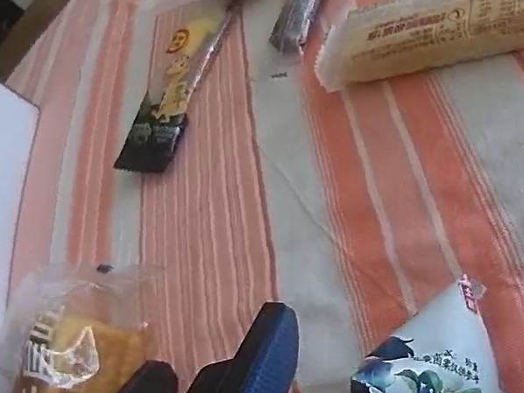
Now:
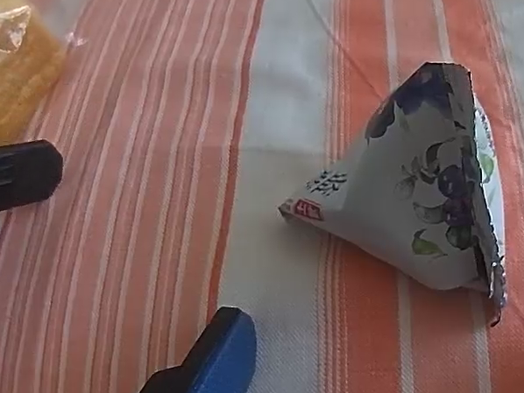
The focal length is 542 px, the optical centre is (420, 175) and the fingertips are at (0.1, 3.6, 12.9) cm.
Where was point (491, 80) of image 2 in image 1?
[486, 235]
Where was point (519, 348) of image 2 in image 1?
out of view
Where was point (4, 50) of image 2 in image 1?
[87, 375]
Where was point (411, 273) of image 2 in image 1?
out of view
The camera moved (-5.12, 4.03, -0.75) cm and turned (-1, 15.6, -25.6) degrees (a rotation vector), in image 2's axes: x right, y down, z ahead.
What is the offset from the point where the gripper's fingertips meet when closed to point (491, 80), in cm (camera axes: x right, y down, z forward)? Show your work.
Match in image 1: (486, 235)
Lens distortion: small
Corrected for the turn = (486, 235) rotated by (1, -15.6, 25.6) degrees = (312, 216)
Parallax in x = 312 - 491 = -179 px
Pixels from centre = 312 - 420 = -108 px
Depth = (focal length * move right - pixels from centre * move ahead) / parallax = (542 * (-5.12) - (-108) * (-0.75)) / (-179) = (-2775.04 - 81) / (-179) = -2856.04 / (-179) = 16.0 cm
Right of the camera = (x - centre x) * depth / focal length = (491 - 420) * 16.0 / 542 = 2.1 cm
Down from the camera = (y - centre y) * depth / focal length = (80 - 175) * 16.0 / 542 = -2.8 cm
From the fingertips = (right, down, depth) - fingertips = (2.1, -2.8, 16.0) - (0.1, 3.6, 12.9) = (2.0, -6.4, 3.1) cm
Would the fingertips close on that exact spot? no
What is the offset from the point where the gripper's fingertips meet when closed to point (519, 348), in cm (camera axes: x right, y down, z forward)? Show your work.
Match in image 1: out of view, so can't triangulate
Depth: about 11.6 cm
Right of the camera: about 2.2 cm
Down from the camera: about 3.9 cm
From the fingertips = (right, down, depth) - fingertips = (2.2, 3.9, 11.6) - (0.1, 3.6, 12.9) = (2.1, 0.3, -1.3) cm
Would the fingertips close on that exact spot? maybe
